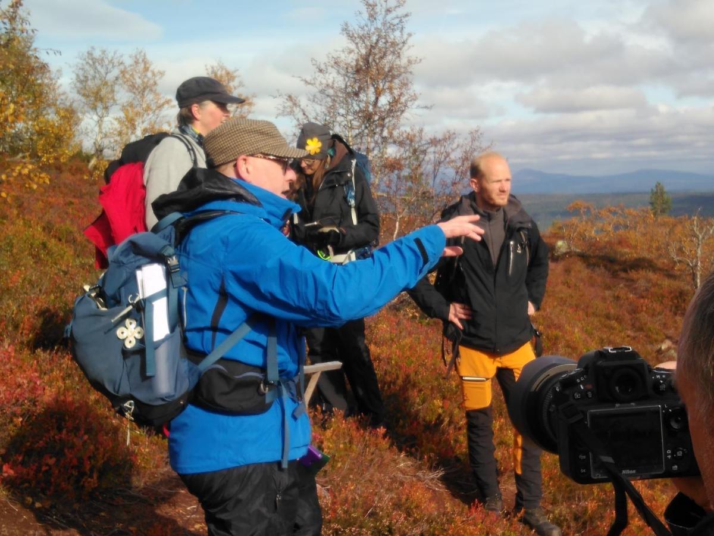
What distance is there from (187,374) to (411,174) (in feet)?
34.0

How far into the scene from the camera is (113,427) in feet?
15.9

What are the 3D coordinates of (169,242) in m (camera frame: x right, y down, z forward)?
(-0.71, -0.10, 2.55)

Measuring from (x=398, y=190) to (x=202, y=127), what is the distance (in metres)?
7.98

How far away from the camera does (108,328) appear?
2391 mm

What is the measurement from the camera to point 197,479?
248cm

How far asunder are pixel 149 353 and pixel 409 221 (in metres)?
10.3

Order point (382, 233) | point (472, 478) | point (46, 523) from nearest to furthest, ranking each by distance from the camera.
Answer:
point (46, 523)
point (472, 478)
point (382, 233)

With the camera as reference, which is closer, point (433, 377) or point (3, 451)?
point (3, 451)

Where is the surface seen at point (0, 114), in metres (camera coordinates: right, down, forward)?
(-4.47, -1.93, 8.47)

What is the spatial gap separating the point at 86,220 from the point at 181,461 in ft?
40.1

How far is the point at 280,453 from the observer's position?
8.42ft

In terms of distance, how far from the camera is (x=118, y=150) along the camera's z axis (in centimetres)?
3175

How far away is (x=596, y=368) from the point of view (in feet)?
5.46

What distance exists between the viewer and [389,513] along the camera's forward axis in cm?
442

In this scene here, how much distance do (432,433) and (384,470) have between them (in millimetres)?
892

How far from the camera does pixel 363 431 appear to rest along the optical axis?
547 centimetres

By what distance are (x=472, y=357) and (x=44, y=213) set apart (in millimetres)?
10979

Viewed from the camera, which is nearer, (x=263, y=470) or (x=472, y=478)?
(x=263, y=470)

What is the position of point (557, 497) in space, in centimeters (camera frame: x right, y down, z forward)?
(157, 179, 527)

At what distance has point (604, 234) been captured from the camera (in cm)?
2436

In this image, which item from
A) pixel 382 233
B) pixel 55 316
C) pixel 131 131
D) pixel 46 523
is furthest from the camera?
pixel 131 131

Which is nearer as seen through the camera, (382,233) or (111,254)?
(111,254)
